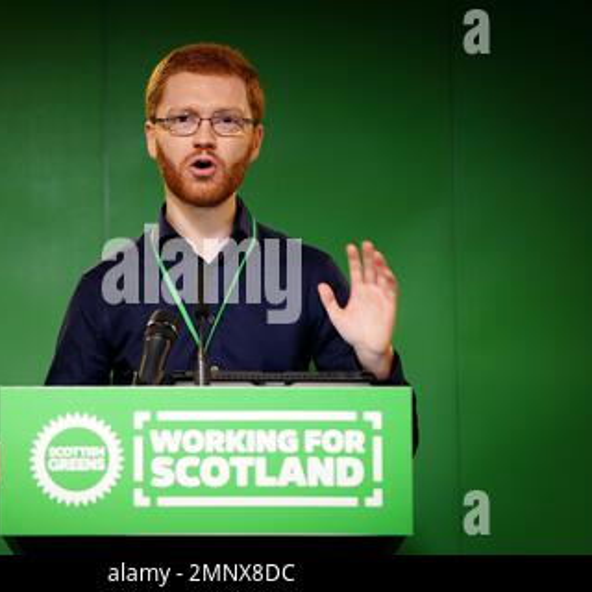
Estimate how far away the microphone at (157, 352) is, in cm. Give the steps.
Opposite edges: (165, 310), (148, 385)
Actual size across the view ≈ 8.5 cm
Apparent size = √((165 - 148)² + (385 - 310)²) = 77 px
Focal length ≈ 4330 px
Depth = focal length · actual size / apparent size = 4330 · 8.5 / 77 = 478.0 cm
